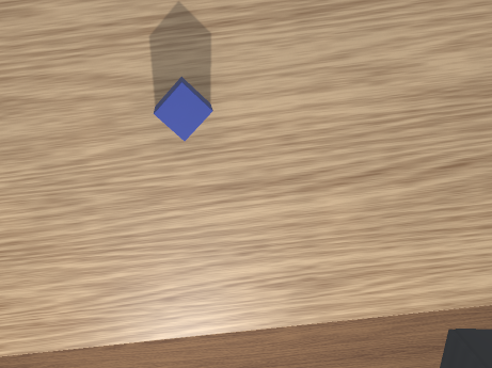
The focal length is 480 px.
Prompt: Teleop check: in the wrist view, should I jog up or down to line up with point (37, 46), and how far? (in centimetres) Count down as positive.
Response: -4.0

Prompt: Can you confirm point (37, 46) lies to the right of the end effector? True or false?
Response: False.

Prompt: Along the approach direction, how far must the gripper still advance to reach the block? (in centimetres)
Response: 28.5

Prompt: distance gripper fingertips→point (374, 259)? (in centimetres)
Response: 39.4

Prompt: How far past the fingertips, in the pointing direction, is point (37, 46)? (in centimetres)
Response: 31.2

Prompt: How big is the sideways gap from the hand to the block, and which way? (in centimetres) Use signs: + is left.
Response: 0.9

